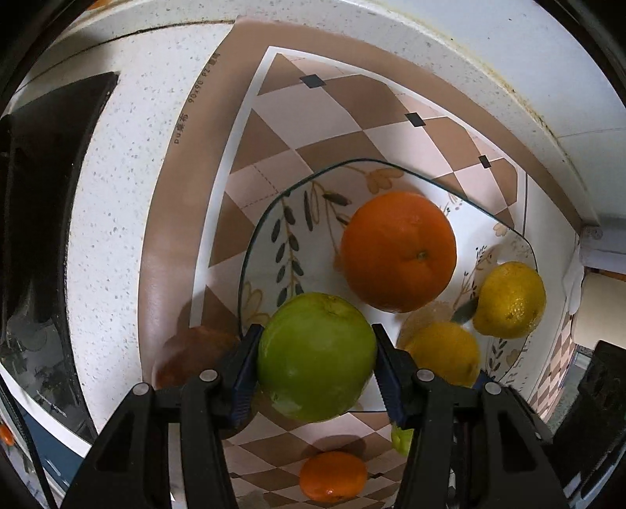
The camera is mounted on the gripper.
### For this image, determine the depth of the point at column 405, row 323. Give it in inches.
Close to 6.4in.

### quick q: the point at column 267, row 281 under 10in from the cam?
Yep.

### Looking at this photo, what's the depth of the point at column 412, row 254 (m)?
Approximately 0.100m.

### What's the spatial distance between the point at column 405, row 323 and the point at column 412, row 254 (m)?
0.081m

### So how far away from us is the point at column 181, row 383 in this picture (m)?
0.091m or so.

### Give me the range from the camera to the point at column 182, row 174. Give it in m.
The depth is 0.129m.

